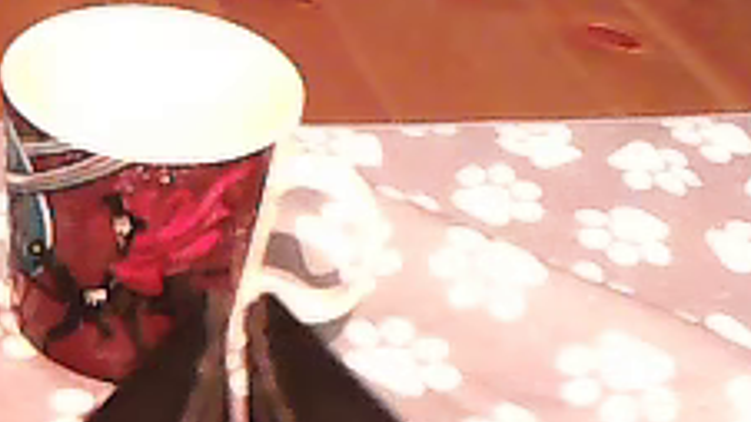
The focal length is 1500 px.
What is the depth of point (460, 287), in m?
0.455
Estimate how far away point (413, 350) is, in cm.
43.0
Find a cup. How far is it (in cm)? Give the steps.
Pixel: (151, 114)
Edge pixels: (10, 244), (291, 66)
Size in pixels = √((291 − 10)² + (244 − 66)²) = 333 px
Real size ≈ 9.0 cm
Depth = focal length × real size ÷ size in pixels = 1500 × 9.0 ÷ 333 = 40.5 cm
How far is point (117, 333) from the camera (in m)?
0.402
